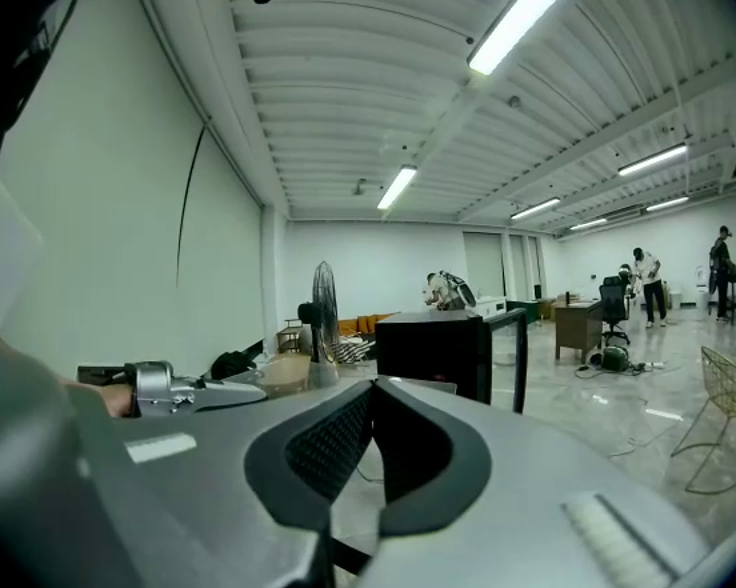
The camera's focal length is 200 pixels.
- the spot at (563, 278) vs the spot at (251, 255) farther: The spot at (563, 278)
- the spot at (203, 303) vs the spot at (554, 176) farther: The spot at (554, 176)
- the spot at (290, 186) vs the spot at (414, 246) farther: The spot at (414, 246)
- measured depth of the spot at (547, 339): 297 cm
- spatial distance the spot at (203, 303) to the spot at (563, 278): 751 cm
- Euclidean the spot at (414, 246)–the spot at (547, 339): 325 cm
